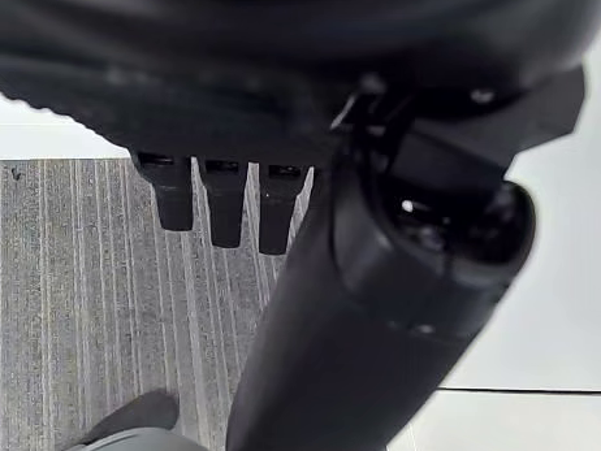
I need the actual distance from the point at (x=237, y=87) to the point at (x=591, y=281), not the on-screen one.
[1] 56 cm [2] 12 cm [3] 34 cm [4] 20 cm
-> [3] 34 cm
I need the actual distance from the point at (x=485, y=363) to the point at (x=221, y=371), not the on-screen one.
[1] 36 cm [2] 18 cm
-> [1] 36 cm
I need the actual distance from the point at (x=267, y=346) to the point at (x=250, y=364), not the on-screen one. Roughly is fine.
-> 1 cm
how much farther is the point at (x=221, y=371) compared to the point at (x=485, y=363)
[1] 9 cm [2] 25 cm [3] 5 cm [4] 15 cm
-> [4] 15 cm
